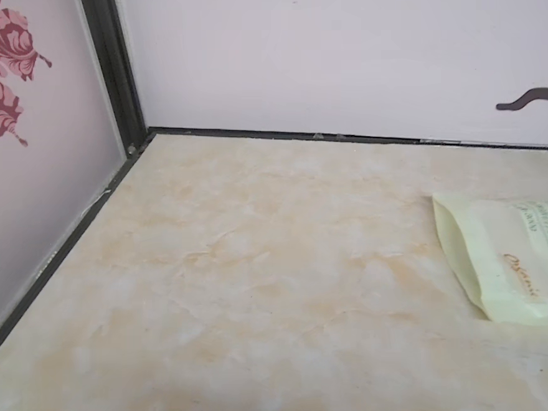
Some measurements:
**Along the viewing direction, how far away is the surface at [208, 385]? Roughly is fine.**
29 centimeters

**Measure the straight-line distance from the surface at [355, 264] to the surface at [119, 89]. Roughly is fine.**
39 centimeters

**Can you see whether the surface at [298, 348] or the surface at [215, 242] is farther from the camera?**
the surface at [215, 242]

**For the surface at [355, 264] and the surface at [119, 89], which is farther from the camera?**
the surface at [119, 89]

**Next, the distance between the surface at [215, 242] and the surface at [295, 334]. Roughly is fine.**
12 centimeters

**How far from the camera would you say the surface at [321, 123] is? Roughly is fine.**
56 centimeters

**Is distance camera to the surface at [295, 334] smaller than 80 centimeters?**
yep

